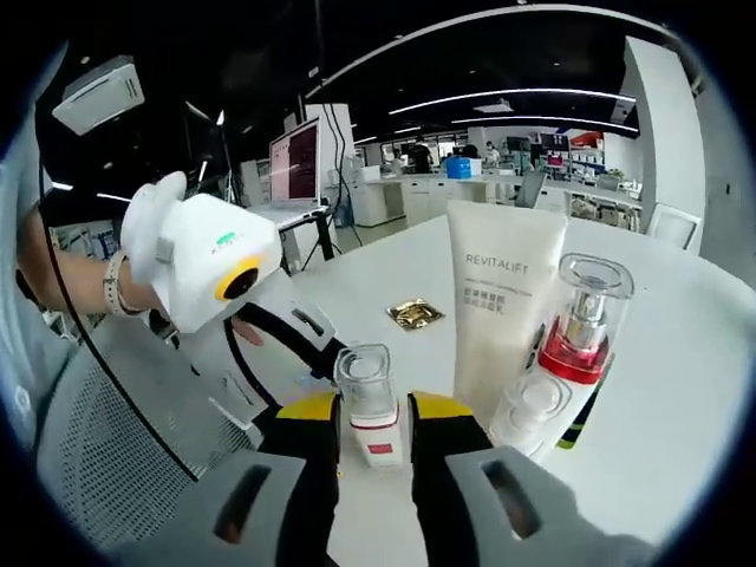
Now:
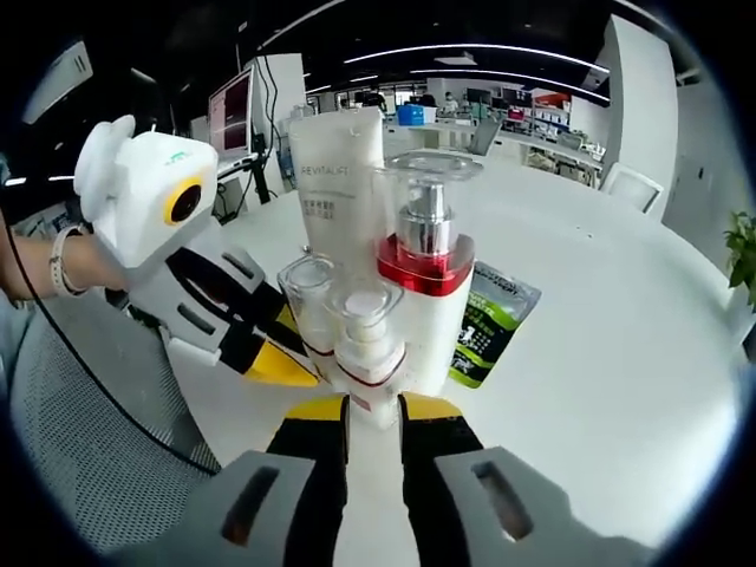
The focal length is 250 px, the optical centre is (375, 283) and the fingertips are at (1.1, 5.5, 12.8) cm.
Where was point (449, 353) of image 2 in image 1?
[567, 427]
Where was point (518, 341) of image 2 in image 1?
[600, 403]
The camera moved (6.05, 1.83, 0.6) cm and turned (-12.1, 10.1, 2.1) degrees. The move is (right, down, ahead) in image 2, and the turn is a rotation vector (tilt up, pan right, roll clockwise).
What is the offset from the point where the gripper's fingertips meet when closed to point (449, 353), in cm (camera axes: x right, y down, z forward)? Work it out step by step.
Match in image 1: (567, 427)
Lens distortion: too large to triangulate
Estimated depth ~ 13.5 cm
Right of the camera ~ 4.3 cm
Down from the camera ~ 4.0 cm
Offset = (right, down, depth) - fingertips = (4.3, 4.0, 13.5) - (1.1, 5.5, 12.8) = (3.2, -1.5, 0.7) cm
Between the fingers? maybe
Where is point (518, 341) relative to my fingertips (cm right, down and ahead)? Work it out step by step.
Match in image 1: (600, 403)
Lens distortion: too large to triangulate
Estimated depth ~ 20.6 cm
Right of the camera ~ 13.7 cm
Down from the camera ~ 5.5 cm
Offset = (right, down, depth) - fingertips = (13.7, 5.5, 20.6) - (1.1, 5.5, 12.8) = (12.6, 0.0, 7.8) cm
Between the fingers? no
